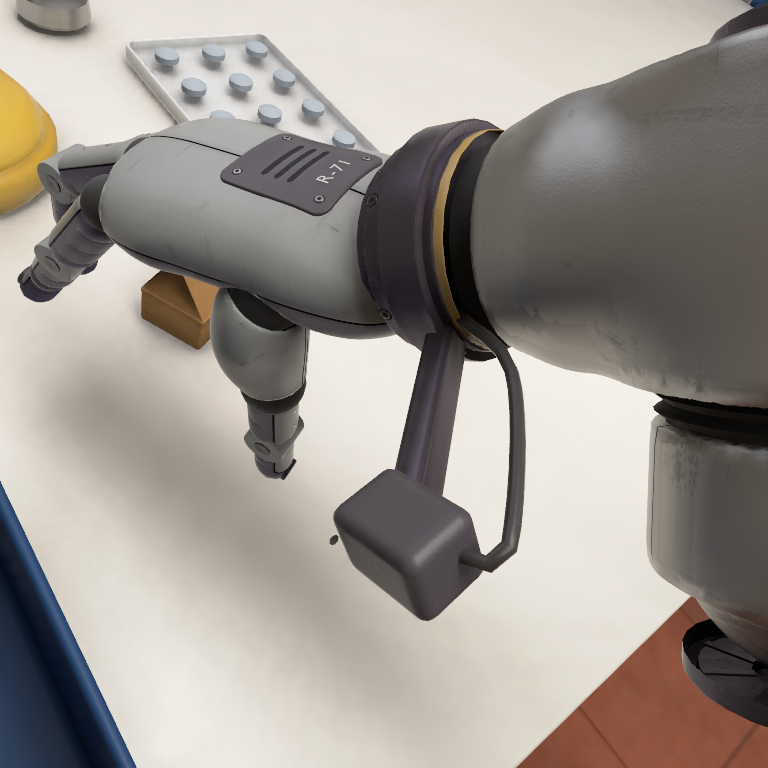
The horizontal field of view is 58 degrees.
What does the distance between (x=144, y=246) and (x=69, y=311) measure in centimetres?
22.9

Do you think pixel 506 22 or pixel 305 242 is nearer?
pixel 305 242

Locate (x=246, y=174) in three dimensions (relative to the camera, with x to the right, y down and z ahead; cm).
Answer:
(-4.1, -6.3, 20.7)

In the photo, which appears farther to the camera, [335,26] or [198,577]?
[335,26]

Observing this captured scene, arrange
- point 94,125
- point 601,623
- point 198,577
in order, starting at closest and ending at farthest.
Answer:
point 198,577, point 601,623, point 94,125

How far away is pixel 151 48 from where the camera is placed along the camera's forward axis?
1.977 feet

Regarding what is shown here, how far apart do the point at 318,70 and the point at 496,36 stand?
295 mm

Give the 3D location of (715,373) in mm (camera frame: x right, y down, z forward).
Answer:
(60, -2, 125)

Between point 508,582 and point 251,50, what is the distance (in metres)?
0.514

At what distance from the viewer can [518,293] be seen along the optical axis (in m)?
0.153

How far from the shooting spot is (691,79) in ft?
0.407

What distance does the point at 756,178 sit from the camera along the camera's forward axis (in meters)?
0.115

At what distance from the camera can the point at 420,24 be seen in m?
0.813

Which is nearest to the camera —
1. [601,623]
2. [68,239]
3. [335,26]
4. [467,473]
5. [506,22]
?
[68,239]

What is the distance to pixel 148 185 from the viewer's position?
8.35 inches

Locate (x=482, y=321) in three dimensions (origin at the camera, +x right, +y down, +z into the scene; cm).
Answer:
(2.5, -1.6, 17.8)

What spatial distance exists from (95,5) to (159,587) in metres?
0.564

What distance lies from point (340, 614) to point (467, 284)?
227 millimetres

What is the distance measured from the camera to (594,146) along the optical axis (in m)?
0.139

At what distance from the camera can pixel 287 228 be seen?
7.67 inches

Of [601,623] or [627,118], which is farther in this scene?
[601,623]

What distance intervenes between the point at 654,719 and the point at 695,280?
1.445 meters

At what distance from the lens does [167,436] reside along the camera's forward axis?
1.246 feet
